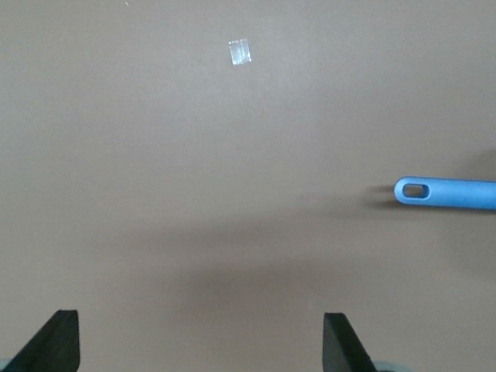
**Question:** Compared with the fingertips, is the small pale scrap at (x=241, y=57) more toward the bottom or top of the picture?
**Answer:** Top

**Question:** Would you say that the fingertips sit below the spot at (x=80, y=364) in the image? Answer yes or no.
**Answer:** No

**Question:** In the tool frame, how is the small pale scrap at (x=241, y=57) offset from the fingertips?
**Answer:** Right 2.5 centimeters, up 16.6 centimeters and forward 38.1 centimeters

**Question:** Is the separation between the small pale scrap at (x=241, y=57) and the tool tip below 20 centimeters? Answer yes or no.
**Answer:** No

